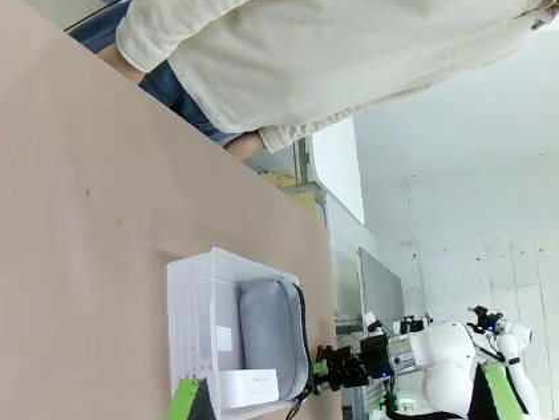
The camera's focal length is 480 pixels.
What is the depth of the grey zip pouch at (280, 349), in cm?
75.8
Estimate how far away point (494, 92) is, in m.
2.677
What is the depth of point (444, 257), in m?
3.471
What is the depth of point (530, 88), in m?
2.612
